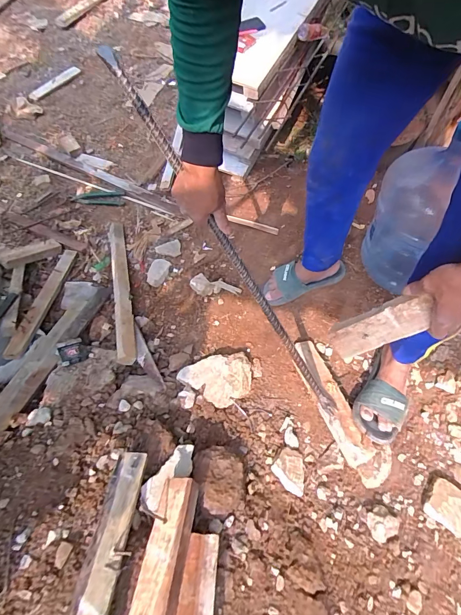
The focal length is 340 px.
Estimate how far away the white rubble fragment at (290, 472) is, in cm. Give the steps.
Opposite edges: (288, 448), (288, 492)
True size: about 9.5 cm
Size in pixels = 492 - 448 = 44 px
Distance from the camera = focal length * true size / size in pixels = 340 * 9.5 / 44 = 73.4 cm
